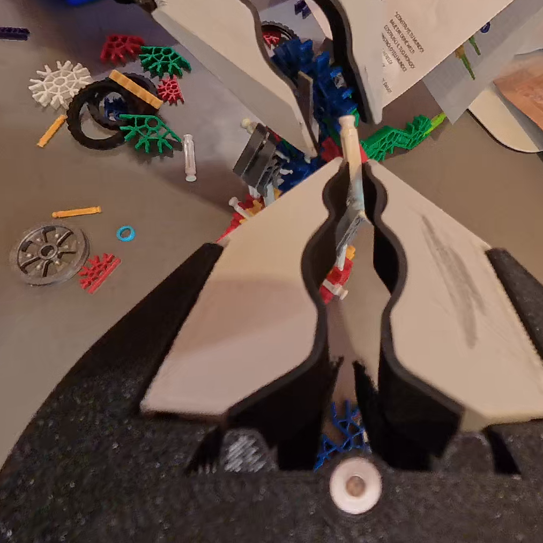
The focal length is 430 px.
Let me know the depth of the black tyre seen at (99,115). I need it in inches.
about 11.7in

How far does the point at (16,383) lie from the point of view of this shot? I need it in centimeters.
about 25.8cm

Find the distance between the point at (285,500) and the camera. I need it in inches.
about 2.2in

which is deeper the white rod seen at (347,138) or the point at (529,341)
the white rod seen at (347,138)

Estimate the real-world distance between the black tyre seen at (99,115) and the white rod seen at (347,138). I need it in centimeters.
about 21.6cm

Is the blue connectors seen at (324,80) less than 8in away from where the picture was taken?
yes

